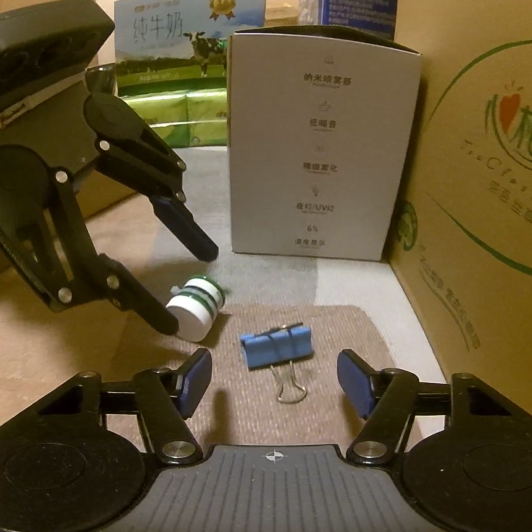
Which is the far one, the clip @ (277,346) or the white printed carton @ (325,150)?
the white printed carton
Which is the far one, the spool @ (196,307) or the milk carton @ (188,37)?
the milk carton
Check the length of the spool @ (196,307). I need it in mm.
42 mm
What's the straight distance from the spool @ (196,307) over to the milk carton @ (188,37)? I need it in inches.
19.7 in
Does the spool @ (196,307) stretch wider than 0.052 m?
no
